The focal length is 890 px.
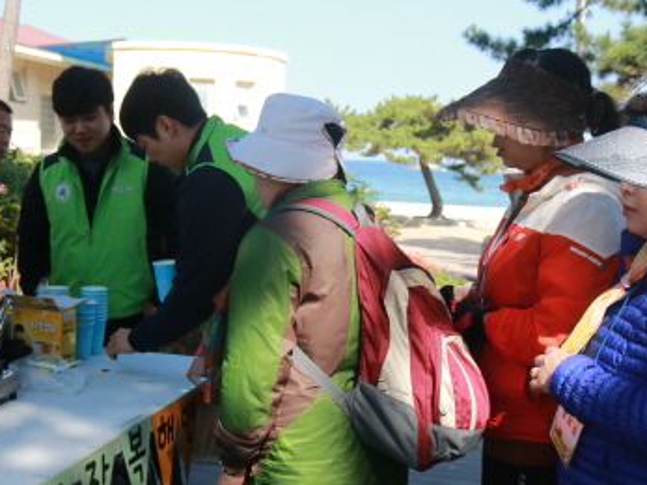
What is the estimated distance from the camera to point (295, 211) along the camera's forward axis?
2.21 m

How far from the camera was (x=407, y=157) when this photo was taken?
1172 inches

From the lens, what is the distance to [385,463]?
2.37 m

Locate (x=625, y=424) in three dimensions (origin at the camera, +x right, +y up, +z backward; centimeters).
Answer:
(62, -37, -187)

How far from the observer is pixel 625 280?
209 cm

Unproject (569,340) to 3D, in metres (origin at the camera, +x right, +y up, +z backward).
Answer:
(0.58, -0.23, -2.16)

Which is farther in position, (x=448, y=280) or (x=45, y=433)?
(x=448, y=280)

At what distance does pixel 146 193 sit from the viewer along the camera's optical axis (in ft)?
11.6

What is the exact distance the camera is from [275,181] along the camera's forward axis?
234 centimetres

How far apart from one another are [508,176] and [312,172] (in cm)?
88

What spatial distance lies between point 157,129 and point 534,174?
1261 mm

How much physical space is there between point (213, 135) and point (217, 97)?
60.6ft

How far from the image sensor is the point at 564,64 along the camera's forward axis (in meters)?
2.60

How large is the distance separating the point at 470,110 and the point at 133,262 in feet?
5.32

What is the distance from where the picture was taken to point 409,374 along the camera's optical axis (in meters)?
2.17

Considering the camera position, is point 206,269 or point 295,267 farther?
point 206,269

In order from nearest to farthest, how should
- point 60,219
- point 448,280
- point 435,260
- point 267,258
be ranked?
point 267,258 → point 60,219 → point 448,280 → point 435,260

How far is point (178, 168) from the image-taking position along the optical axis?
3096 mm

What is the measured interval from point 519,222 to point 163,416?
122 cm

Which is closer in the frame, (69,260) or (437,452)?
(437,452)

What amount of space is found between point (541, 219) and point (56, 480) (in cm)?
137

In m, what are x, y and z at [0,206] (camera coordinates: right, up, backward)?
(-2.81, 0.32, -7.58)

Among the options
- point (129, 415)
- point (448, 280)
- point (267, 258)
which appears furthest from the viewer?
point (448, 280)
